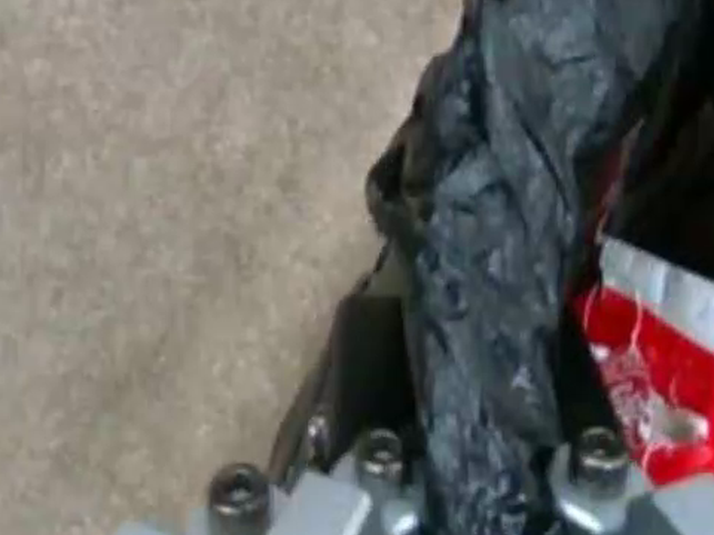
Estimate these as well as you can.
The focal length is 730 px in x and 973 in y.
est. distance the spot at (134, 100) to the spot at (81, 266) (millimetres): 65
3D dist the spot at (322, 55) to the spot at (115, 428) (millimetres): 171
3D dist the spot at (274, 193) to the spot at (67, 152) (millimetres): 94
far object the spot at (81, 266) vs the spot at (322, 55): spot at (322, 55)
the spot at (67, 152) depth from viewpoint (millimetres): 330
the spot at (274, 193) camera range (millimetres): 351
depth at the spot at (134, 100) (millimetres): 343
